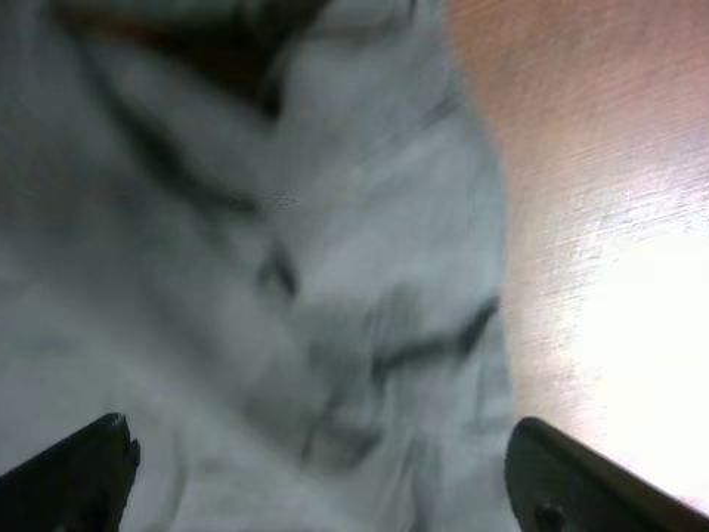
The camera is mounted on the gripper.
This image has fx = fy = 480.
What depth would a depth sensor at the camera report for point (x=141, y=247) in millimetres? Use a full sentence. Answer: Point (x=141, y=247) sits 207 millimeters from the camera.
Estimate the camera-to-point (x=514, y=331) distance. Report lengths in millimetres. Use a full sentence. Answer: Point (x=514, y=331) lies at roughly 220 millimeters from the camera.
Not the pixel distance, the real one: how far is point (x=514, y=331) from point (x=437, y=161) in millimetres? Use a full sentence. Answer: The real-world distance between point (x=514, y=331) and point (x=437, y=161) is approximately 84 millimeters.
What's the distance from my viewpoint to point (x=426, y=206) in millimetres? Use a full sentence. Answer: The distance from the camera to point (x=426, y=206) is 201 millimeters.
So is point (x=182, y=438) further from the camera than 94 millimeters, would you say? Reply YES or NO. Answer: YES
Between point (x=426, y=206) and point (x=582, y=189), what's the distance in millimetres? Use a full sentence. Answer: The distance of point (x=426, y=206) from point (x=582, y=189) is about 63 millimeters.
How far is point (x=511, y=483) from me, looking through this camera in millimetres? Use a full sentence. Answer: The camera sees point (x=511, y=483) at a depth of 97 millimeters.
